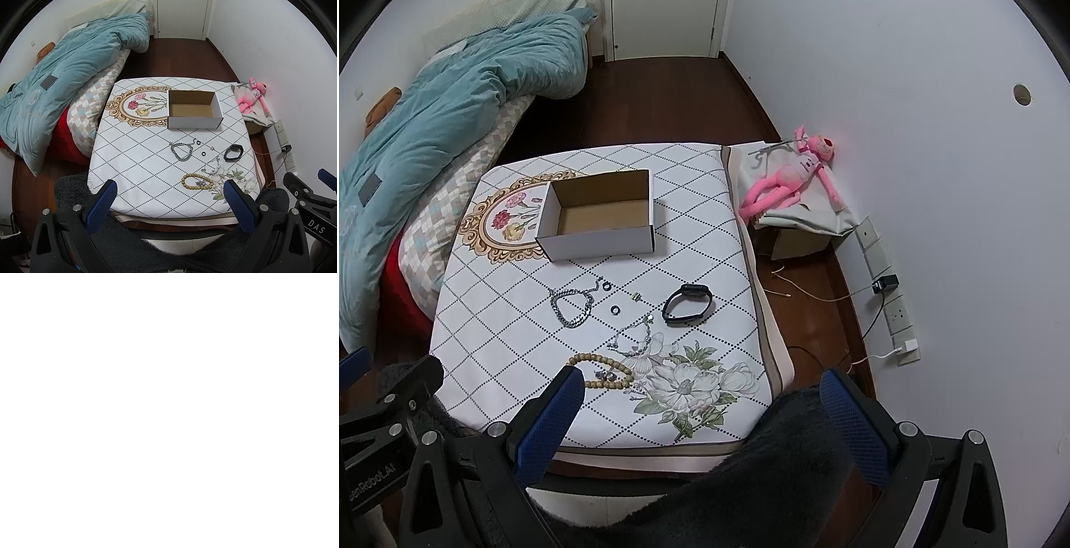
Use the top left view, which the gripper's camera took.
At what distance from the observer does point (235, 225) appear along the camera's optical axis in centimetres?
33.1

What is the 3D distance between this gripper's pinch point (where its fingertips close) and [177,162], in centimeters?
26.3

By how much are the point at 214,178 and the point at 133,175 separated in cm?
24.8

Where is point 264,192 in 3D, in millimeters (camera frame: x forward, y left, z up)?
(340, -337, -178)

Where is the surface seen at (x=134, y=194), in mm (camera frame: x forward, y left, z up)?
(344, 102, -151)

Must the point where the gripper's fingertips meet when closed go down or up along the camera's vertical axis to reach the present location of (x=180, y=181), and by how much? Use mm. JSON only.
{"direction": "down", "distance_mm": 77}

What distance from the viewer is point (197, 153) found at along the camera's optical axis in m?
0.404

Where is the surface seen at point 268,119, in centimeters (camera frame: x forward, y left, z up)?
(76.3, -75.6, 18.2)

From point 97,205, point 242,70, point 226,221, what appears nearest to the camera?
point 97,205

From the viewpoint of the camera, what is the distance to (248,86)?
0.863m

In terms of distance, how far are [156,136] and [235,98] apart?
0.402 m

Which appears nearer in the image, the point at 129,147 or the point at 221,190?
the point at 221,190

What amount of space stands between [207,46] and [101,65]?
1.933 m

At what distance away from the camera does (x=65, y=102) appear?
389 mm

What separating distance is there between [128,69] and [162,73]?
0.422 m

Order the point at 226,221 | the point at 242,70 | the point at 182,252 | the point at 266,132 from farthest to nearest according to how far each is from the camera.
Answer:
the point at 242,70 > the point at 266,132 > the point at 226,221 > the point at 182,252

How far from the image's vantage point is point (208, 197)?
346 mm

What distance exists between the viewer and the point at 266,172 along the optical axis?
0.802m

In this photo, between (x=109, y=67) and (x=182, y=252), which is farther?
(x=109, y=67)

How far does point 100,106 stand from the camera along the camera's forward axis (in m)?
0.500

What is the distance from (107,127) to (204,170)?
0.369 metres

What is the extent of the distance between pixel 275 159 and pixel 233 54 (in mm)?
1224

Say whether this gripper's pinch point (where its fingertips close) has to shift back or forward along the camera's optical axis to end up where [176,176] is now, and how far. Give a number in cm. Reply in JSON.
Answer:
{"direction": "forward", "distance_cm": 24.2}

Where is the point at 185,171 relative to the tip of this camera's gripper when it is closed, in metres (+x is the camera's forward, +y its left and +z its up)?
(0.249, -0.049, -0.051)

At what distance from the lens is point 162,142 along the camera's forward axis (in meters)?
0.418

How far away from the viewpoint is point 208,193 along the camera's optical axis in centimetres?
35.2

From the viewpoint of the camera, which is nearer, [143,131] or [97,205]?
[97,205]
